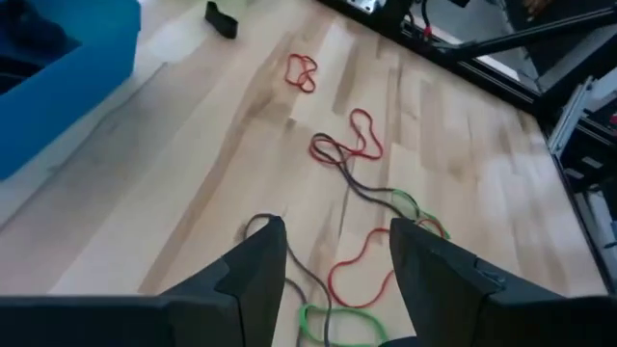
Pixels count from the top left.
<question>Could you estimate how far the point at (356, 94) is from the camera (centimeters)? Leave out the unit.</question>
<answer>43.0</answer>
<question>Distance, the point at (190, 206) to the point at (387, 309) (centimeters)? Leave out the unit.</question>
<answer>18.4</answer>
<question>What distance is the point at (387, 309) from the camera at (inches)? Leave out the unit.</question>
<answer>10.3</answer>
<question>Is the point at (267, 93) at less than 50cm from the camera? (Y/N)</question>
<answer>Y.</answer>
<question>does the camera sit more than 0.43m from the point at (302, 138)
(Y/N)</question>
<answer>N.</answer>
